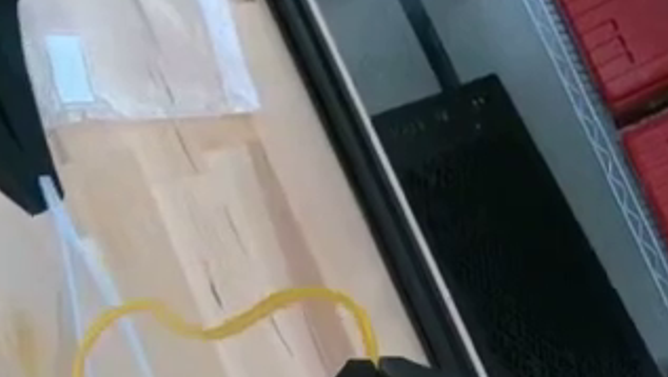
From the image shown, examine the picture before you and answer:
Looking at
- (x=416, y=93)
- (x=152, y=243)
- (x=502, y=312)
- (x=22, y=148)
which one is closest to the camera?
(x=22, y=148)

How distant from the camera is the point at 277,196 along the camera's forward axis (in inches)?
17.96

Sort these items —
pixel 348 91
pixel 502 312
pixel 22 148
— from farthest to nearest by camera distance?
1. pixel 502 312
2. pixel 348 91
3. pixel 22 148

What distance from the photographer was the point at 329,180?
19.02 inches

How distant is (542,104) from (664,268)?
68.9 centimetres

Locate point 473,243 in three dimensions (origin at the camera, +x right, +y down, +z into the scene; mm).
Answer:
(147, 60, 729)

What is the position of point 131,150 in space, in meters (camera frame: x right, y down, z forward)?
(-0.124, -0.022, 0.418)

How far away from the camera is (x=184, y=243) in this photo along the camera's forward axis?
0.411 m

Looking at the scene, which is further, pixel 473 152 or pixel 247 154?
pixel 473 152

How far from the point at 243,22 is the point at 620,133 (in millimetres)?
916

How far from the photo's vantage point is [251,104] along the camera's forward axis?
0.476 metres

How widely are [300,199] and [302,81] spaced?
0.093 meters

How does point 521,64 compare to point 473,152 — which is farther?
point 521,64

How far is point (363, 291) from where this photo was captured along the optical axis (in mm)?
460

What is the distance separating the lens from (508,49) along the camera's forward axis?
1.808 meters

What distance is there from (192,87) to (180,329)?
0.163 m

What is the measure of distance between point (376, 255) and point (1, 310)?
24.3 centimetres

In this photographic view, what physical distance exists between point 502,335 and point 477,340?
0.117ft

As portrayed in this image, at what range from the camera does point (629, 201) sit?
1.212 m

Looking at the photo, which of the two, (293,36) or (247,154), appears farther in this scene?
(293,36)

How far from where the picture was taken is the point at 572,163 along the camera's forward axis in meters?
1.698

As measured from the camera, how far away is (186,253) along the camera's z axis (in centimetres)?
40.9

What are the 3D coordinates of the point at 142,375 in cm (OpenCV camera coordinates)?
(-10.7, 10.4, 36.7)
